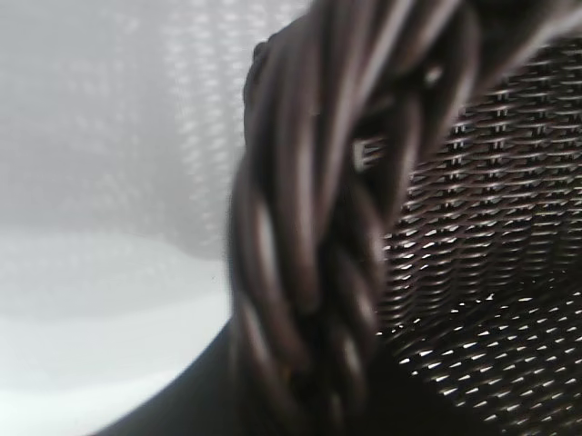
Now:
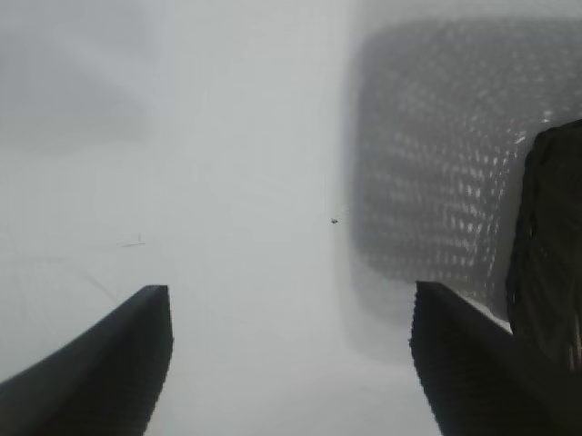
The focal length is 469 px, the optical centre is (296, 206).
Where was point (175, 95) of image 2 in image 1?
out of view
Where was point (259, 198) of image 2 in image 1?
out of view
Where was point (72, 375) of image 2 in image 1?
on the gripper
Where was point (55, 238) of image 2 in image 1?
out of view
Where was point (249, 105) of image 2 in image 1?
out of view
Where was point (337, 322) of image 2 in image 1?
[18, 353]
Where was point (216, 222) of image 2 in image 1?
out of view
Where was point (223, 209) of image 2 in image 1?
out of view
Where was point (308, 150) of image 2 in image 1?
out of view
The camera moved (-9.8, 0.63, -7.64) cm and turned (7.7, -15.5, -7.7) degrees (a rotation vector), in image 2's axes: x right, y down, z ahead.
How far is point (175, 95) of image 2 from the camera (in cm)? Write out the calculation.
Match in image 1: out of view, so can't triangulate
Depth by eye ≈ 25.1 cm
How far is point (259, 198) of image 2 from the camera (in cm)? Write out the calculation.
Match in image 1: out of view, so can't triangulate
Depth by eye ≈ 27.1 cm
